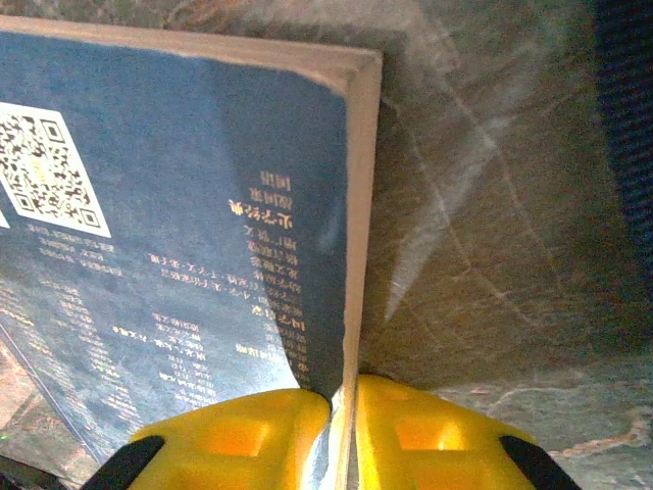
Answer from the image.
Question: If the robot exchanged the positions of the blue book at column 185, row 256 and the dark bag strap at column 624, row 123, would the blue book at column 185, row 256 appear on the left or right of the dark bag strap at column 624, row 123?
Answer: Right.

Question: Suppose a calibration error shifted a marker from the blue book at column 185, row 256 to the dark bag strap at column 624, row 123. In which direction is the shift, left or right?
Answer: Right.

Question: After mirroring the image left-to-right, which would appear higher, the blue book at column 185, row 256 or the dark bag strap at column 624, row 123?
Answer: The dark bag strap.

